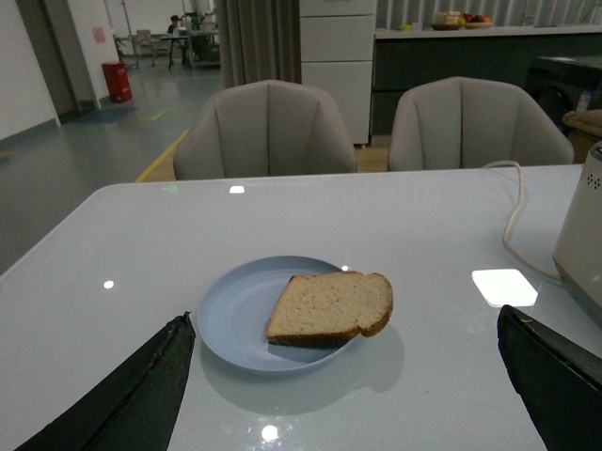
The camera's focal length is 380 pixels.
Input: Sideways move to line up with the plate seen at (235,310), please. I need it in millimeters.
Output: It's 91 mm left.
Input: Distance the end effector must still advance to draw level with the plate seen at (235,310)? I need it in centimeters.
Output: The plate seen at (235,310) is 28.0 cm ahead.
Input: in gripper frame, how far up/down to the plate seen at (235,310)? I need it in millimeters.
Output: It's 252 mm down in the gripper's frame.
